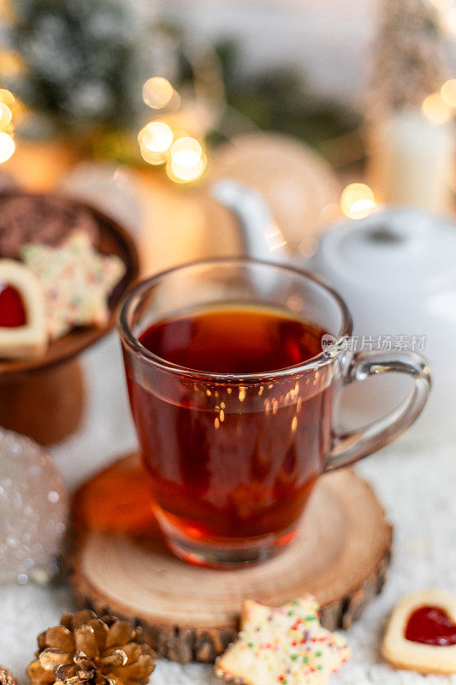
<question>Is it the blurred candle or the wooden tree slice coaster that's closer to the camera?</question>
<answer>The closer one is the wooden tree slice coaster.</answer>
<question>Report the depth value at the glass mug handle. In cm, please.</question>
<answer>Roughly 44.6 centimeters from the viewpoint.</answer>
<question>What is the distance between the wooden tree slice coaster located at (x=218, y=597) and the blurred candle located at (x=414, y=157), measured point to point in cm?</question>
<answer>Roughly 36.8 centimeters in a straight line.</answer>
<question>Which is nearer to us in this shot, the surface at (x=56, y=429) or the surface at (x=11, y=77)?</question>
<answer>The surface at (x=56, y=429) is nearer.</answer>
